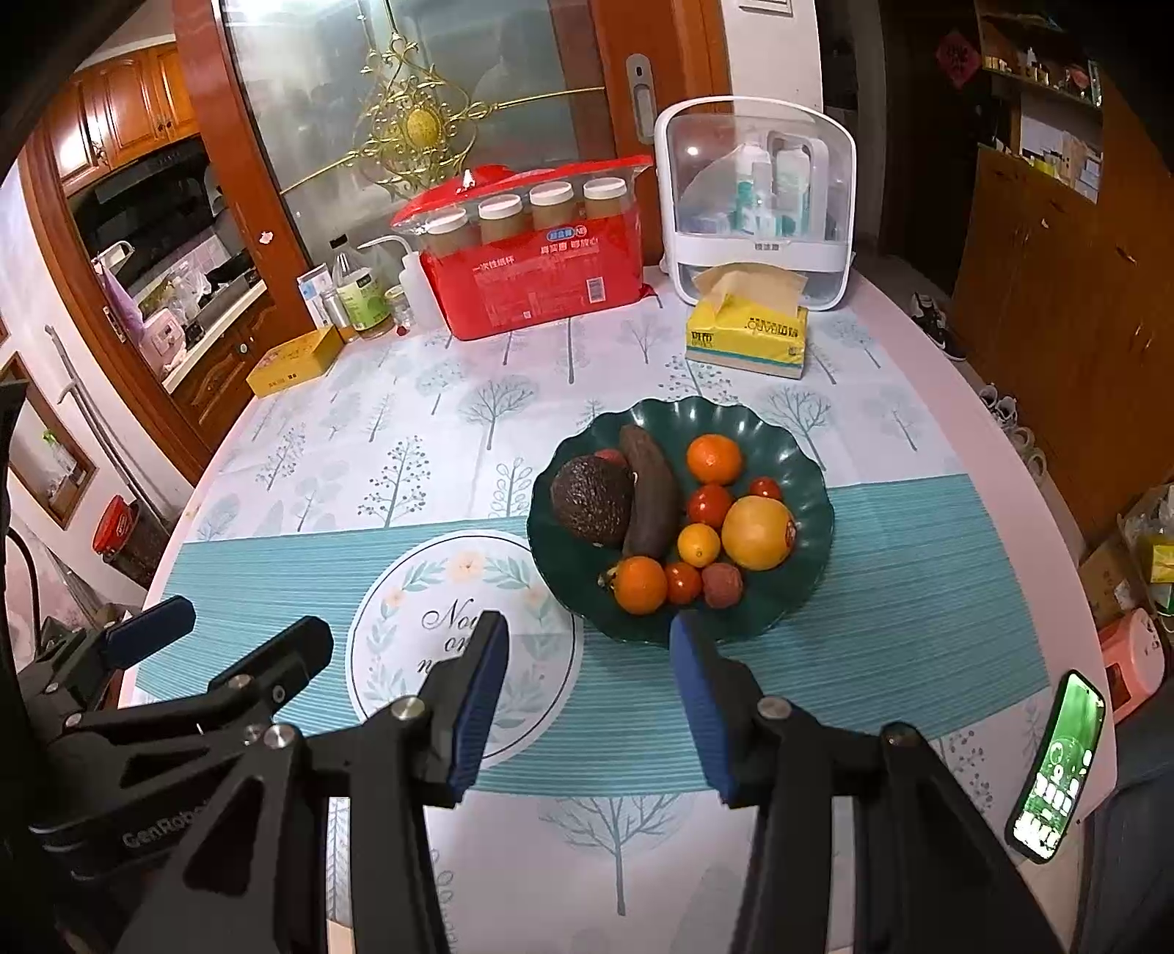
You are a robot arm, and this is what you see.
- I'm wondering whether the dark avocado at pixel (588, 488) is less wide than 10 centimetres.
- yes
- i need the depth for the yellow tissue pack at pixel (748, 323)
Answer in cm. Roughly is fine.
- 43 centimetres
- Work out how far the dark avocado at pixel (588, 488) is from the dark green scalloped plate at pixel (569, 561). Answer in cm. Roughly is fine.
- 6 centimetres
